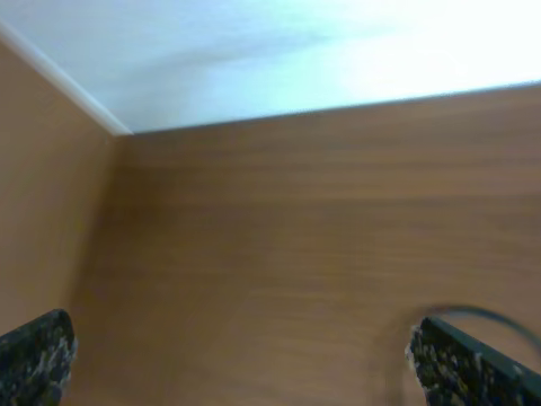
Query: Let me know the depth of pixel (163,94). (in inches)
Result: 22.7 in
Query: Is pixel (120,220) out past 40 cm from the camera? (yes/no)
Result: Yes
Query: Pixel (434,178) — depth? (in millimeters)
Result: 454 mm
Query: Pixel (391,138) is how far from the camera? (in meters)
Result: 0.498 m
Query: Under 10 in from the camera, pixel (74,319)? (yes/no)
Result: No
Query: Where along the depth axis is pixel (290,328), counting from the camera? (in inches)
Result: 16.9 in
